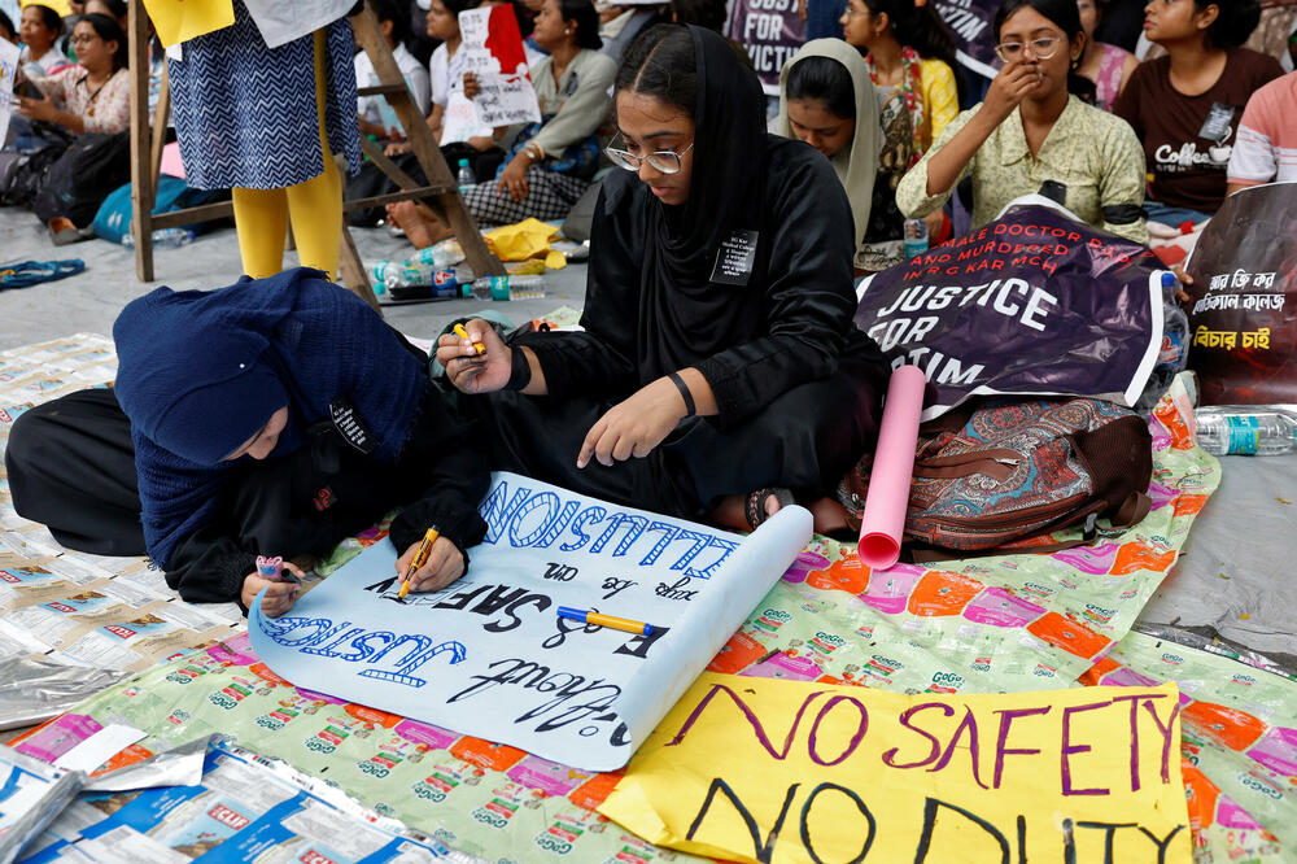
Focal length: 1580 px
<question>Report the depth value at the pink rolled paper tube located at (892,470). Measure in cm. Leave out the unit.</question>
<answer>243.9</answer>
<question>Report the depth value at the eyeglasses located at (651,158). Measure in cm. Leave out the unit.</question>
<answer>232.3</answer>
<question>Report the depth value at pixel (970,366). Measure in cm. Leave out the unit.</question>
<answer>276.3</answer>
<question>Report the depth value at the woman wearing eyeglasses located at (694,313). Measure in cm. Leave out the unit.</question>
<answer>254.7</answer>
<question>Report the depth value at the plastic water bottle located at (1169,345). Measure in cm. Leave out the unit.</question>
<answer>276.0</answer>
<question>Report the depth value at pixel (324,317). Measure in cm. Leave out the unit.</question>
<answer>233.9</answer>
